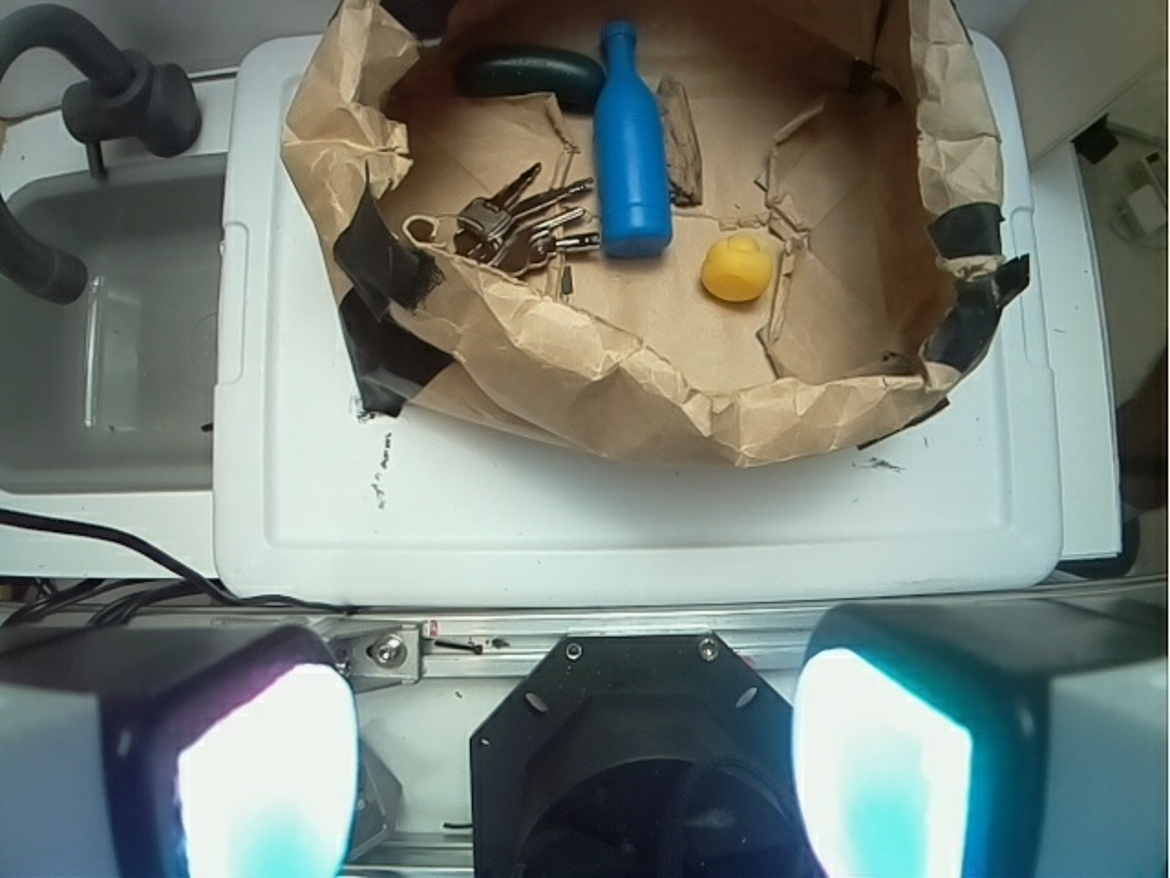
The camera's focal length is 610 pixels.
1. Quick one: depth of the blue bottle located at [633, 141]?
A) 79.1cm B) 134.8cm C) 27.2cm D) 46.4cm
C
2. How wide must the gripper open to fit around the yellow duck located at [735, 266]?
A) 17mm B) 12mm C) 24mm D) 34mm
D
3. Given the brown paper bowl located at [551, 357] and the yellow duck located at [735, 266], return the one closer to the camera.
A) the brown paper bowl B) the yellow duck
A
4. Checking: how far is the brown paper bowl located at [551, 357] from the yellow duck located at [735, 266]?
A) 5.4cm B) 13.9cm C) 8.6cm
B
